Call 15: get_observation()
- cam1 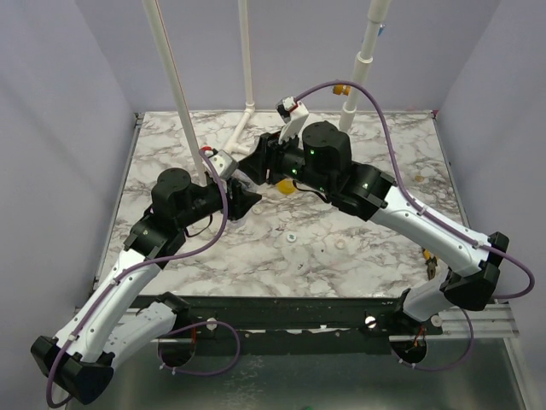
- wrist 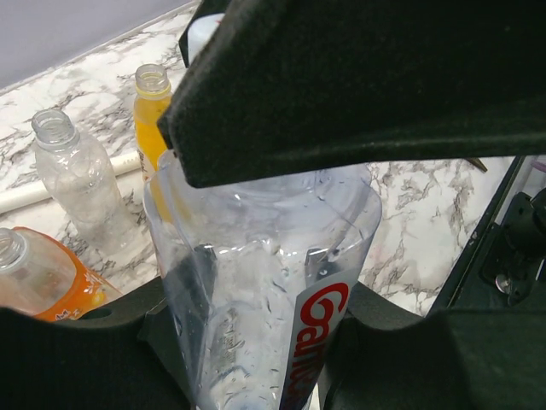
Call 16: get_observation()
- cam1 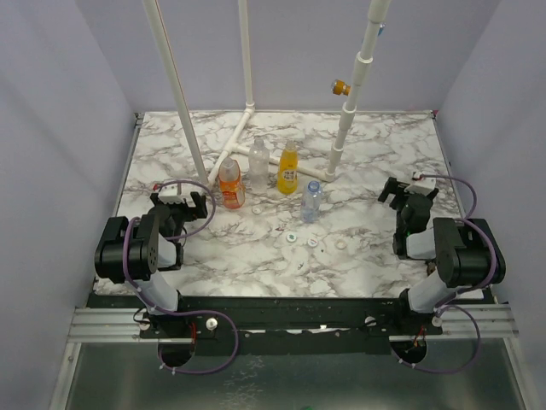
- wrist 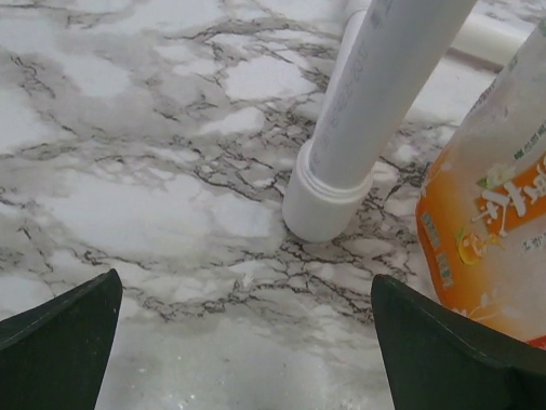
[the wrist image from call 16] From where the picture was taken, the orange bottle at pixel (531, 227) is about 157 mm away.
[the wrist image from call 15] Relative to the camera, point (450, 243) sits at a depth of 508 mm.
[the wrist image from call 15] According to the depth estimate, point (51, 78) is 561 mm from the camera.
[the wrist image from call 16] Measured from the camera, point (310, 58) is 292 mm away.
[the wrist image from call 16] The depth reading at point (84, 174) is 215 mm.
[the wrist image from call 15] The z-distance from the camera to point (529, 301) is 475 mm.
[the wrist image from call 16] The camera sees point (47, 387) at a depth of 96 mm.
